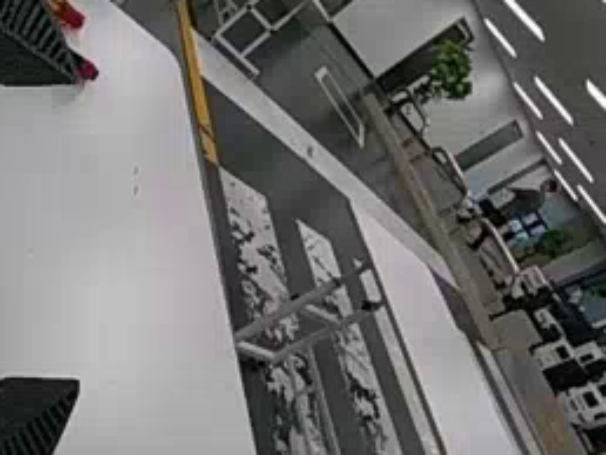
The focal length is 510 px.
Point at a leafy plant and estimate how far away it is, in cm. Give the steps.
Pixel: (447, 83)
Edges: (443, 43), (443, 97)
Size in pixels = 97 - 43 = 54 px
Real size: about 78.0 cm
Distance from the camera = focal length * real size / size in pixels = 510 * 78.0 / 54 = 736.7 cm
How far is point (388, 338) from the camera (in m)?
3.395
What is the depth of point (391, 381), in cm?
304.0
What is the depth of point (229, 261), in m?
2.259
